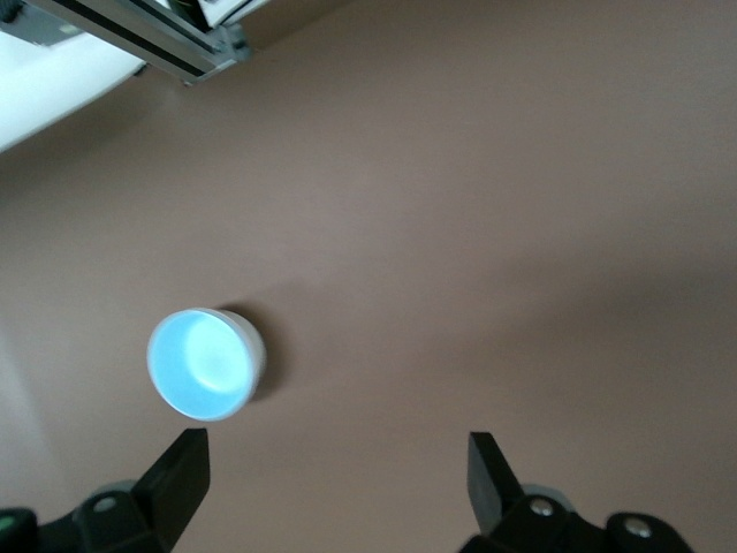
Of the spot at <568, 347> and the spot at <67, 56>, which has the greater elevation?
The spot at <67, 56>.

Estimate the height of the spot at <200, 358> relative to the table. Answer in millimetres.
Roughly 17 mm.

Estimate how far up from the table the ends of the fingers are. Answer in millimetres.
Roughly 322 mm.

